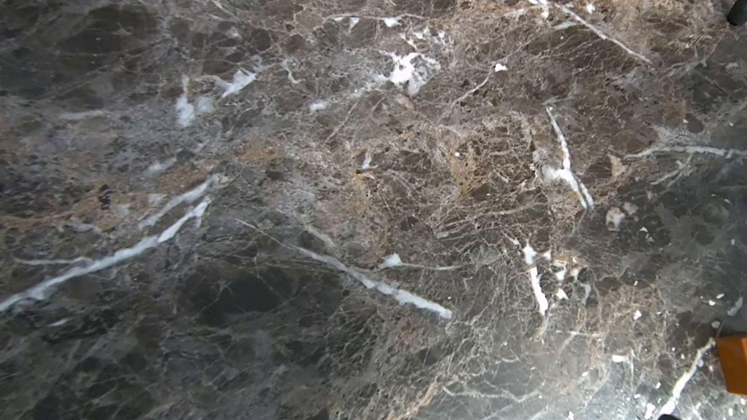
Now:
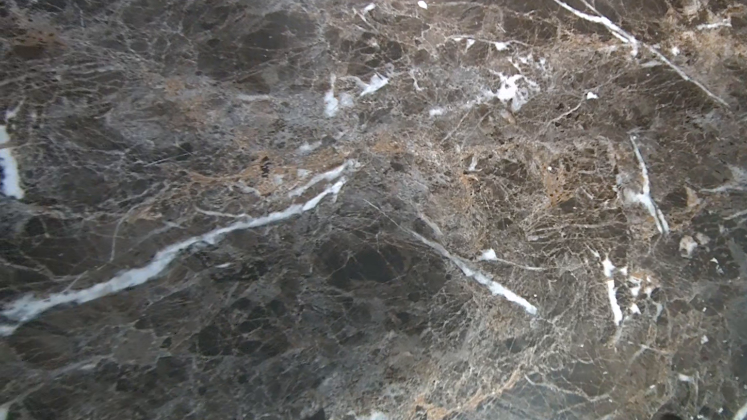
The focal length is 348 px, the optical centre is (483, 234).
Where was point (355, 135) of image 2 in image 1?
[218, 145]
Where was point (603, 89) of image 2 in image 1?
[513, 58]
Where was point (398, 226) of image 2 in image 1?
[281, 244]
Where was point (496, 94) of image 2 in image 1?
[389, 77]
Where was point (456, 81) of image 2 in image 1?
[340, 68]
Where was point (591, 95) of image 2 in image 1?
[500, 67]
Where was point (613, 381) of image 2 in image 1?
[542, 376]
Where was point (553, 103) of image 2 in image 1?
[456, 81]
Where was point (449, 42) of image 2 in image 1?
[328, 23]
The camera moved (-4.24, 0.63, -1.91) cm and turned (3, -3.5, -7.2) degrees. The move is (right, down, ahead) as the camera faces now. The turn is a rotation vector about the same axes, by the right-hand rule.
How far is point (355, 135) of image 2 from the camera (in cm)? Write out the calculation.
In image 1: (218, 145)
Lens distortion: small
Corrected for the turn = (218, 145) rotated by (-3, 3.5, 7.2) degrees = (265, 138)
Parallax in x = 265 - 355 = -90 px
Pixels from centre = 265 - 483 = -218 px
Depth = (focal length * move right - pixels from centre * move ahead) / parallax = (348 * (-4.24) - (-218) * (-1.91)) / (-90) = (-1475.52 - 416.38) / (-90) = -1891.9 / (-90) = 21.0 cm
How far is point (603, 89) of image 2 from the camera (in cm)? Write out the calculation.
In image 1: (513, 58)
Lens distortion: small, but non-square pixels can throw off triangulation
Depth by eye: about 26.5 cm
